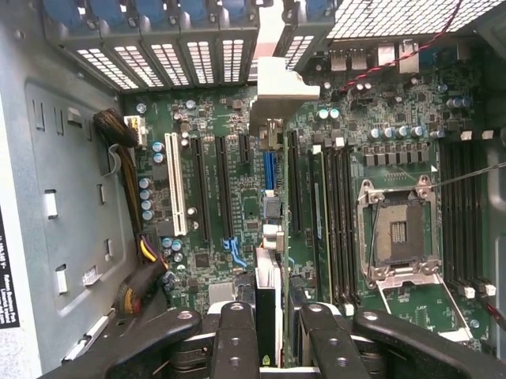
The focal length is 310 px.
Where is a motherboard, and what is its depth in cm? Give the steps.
Position in the image: (369, 150)
Edges: (142, 207), (484, 201)
Size in the image = sqrt((484 - 142)**2 + (207 - 201)**2) = 342 px
Actual size ~ 31.4 cm
Distance = focal length * actual size / size in the image = 310 * 31.4 / 342 = 28.5 cm
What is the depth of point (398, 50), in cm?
25.1
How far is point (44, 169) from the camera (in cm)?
14.9
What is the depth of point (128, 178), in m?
0.25
